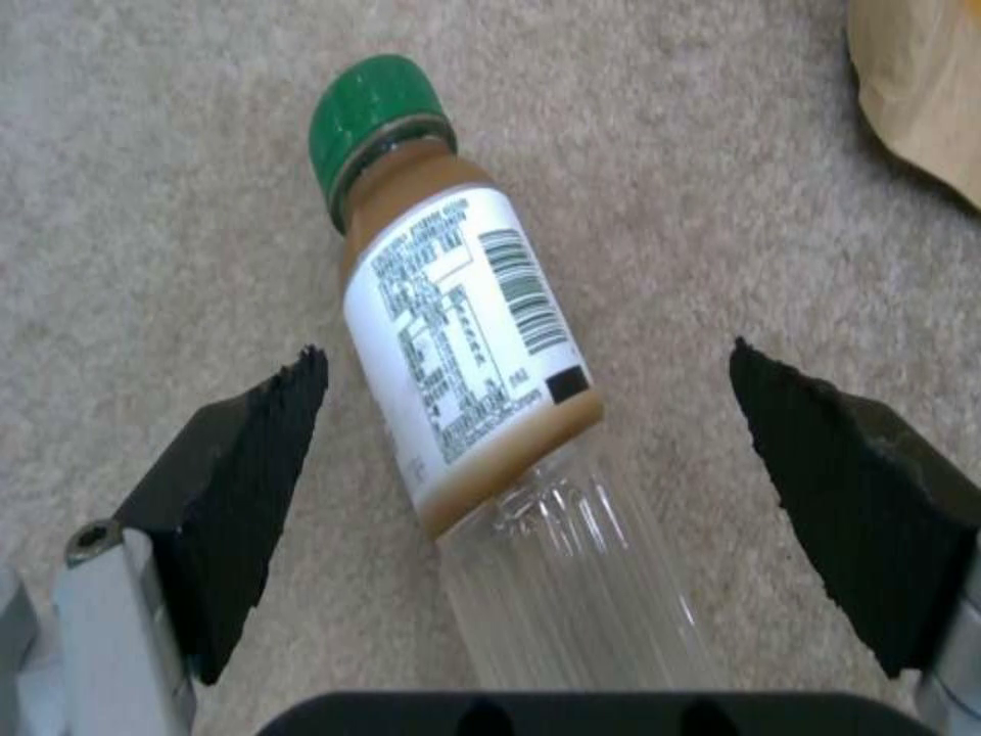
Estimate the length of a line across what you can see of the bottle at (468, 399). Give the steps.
Actual size ~ 4.9 cm
Edge pixels: (388, 430), (582, 356)
Apparent size = sqrt((582 - 388)**2 + (430 - 356)**2) = 208 px
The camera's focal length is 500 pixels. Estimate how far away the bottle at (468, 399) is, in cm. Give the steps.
Distance from the camera = focal length * actual size / apparent size = 500 * 4.9 / 208 = 11.8 cm
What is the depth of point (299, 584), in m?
0.149
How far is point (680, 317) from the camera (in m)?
0.172
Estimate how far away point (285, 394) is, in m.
0.104
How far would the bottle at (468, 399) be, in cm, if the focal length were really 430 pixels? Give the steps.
Distance from the camera = focal length * actual size / apparent size = 430 * 4.9 / 208 = 10.1 cm
